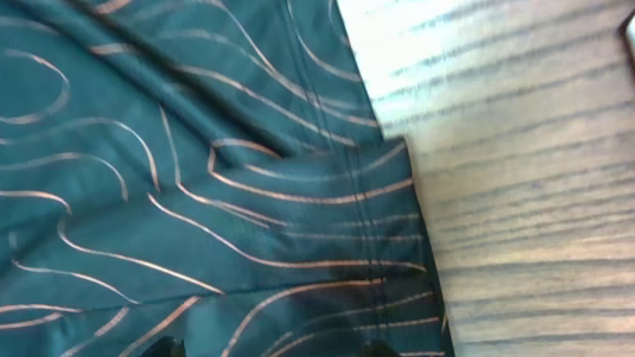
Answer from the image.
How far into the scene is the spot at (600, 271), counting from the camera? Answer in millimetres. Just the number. 159
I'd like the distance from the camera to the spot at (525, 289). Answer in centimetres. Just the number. 16.3
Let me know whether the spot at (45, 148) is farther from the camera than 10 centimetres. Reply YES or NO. YES
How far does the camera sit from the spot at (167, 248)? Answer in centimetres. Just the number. 17.7
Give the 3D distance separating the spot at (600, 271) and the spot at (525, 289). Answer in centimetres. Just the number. 2.4
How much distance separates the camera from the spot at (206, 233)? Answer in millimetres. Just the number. 175
